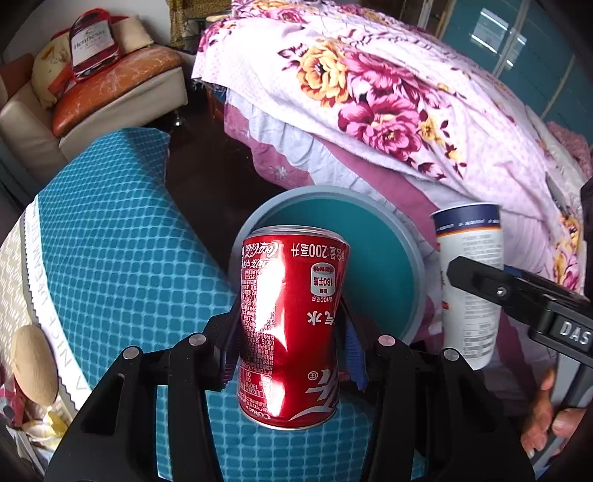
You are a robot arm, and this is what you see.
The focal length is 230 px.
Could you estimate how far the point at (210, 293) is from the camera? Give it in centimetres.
16.5 cm
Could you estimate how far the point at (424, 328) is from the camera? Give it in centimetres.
37.8 cm
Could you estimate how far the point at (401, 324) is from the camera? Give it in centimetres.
24.4 cm
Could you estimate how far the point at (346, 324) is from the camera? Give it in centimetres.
9.4 cm
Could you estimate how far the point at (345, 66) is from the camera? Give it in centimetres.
26.0 cm
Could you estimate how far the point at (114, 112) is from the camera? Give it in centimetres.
61.0 cm
